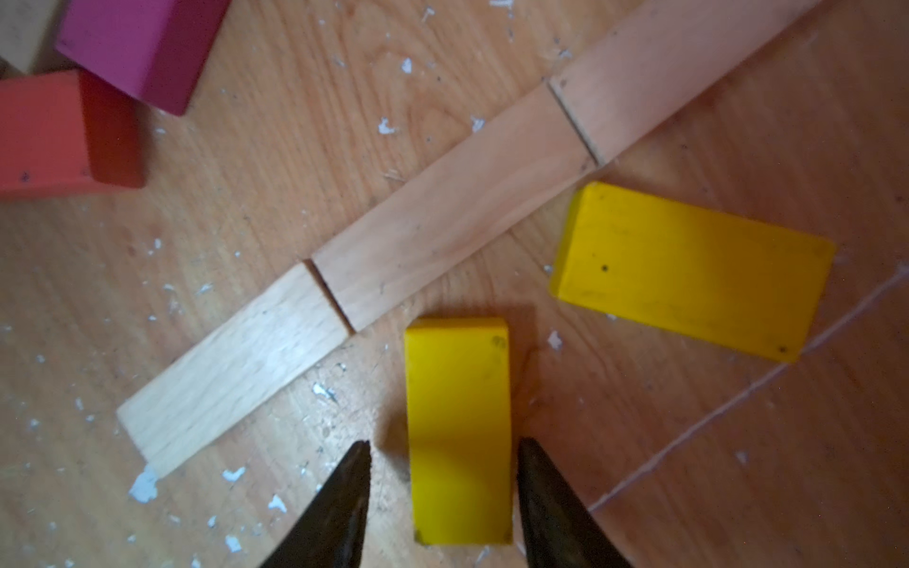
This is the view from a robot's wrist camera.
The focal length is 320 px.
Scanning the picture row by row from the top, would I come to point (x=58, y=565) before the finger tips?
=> No.
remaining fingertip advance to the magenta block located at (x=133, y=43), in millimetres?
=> Roughly 45 millimetres.
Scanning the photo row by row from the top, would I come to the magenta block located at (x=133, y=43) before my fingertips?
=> Yes.
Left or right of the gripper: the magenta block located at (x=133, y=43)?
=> left
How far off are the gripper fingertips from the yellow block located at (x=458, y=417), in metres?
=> roughly 0.018 metres
